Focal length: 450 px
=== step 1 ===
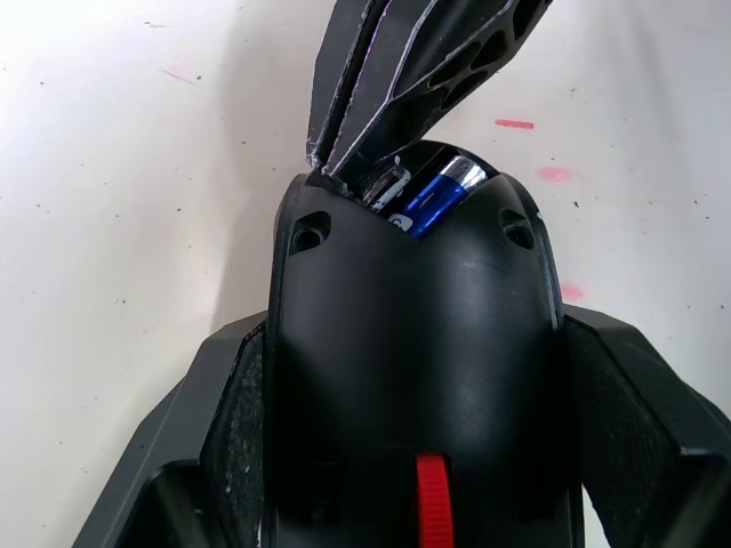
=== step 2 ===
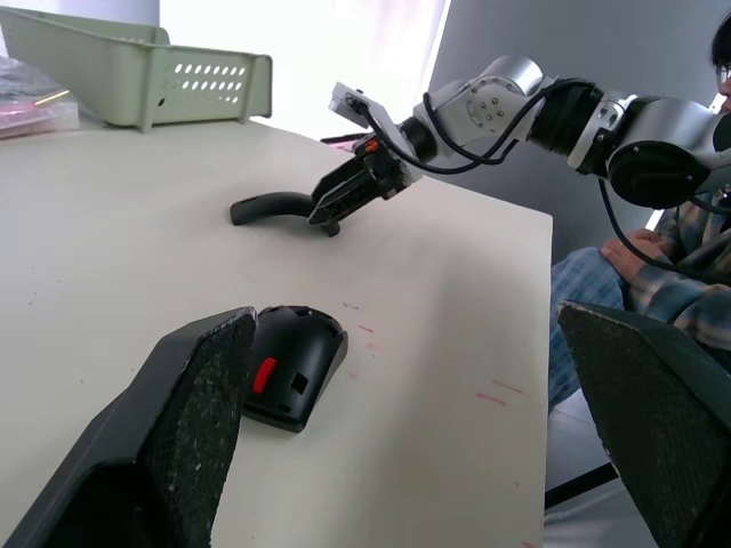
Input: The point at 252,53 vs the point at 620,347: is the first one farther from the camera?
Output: yes
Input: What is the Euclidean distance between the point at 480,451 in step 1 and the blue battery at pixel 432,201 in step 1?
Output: roughly 46mm
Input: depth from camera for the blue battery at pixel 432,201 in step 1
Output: roughly 89mm
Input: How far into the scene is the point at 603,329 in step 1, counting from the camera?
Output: roughly 73mm
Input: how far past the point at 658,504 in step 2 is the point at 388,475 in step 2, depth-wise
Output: roughly 148mm
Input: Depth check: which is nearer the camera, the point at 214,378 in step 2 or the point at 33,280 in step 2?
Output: the point at 214,378 in step 2
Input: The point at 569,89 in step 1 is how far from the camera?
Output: roughly 138mm
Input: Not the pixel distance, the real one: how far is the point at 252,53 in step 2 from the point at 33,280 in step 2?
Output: roughly 559mm
